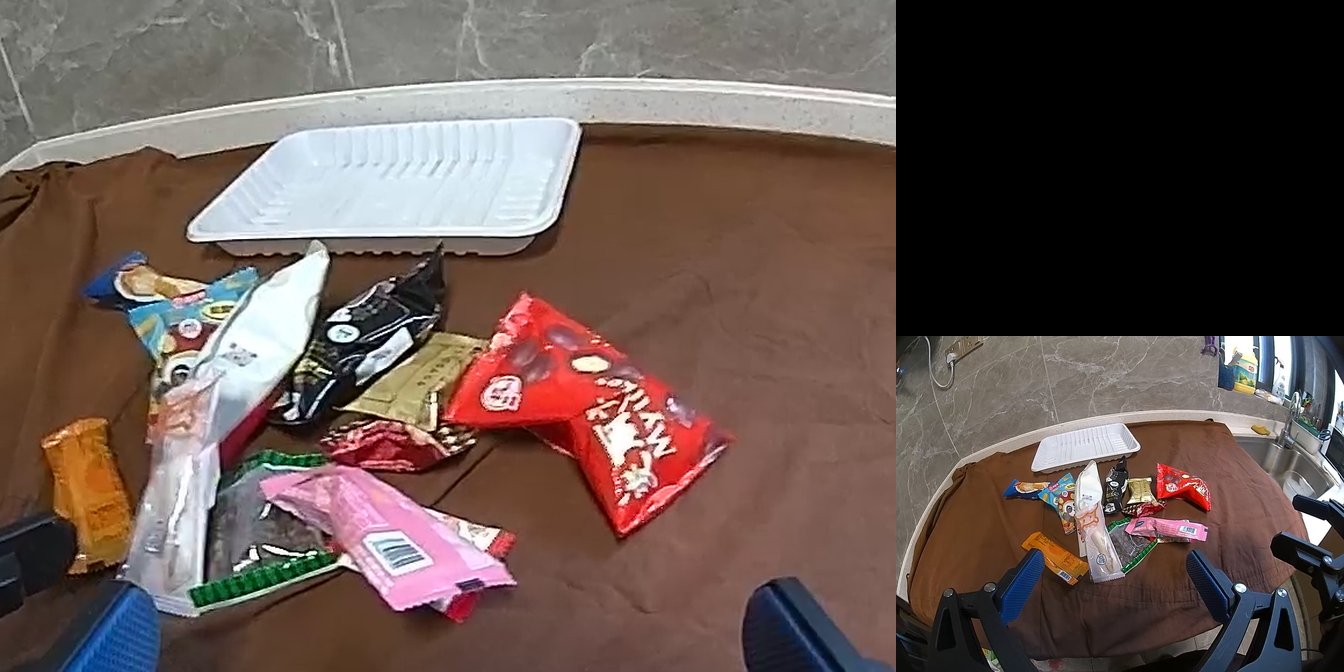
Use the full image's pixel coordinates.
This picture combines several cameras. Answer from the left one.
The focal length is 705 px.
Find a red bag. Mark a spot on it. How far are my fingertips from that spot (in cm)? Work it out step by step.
Where the fingertips would meet: pixel (455, 555), depth ≈ 12.9 cm
Red bag: pixel (585, 408), depth ≈ 28.8 cm
Forward = object depth - fingertip depth = 28.8 - 12.9 = 15.9 cm
Right of the fingertips ≈ 5.5 cm
Down from the fingertips ≈ -1.7 cm
Total distance = sqrt(forward^2 + right^2 + down^2) = sqrt(15.9^2 + 5.5^2 + (-1.7)^2) = 16.9 cm
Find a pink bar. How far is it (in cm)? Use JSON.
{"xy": [393, 535], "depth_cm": 25.1}
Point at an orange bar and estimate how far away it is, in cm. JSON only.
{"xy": [88, 488], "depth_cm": 32.9}
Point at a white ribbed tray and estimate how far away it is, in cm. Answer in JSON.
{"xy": [388, 187], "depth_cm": 57.6}
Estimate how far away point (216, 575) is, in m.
0.278
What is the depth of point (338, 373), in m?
0.348
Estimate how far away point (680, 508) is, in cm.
28.2
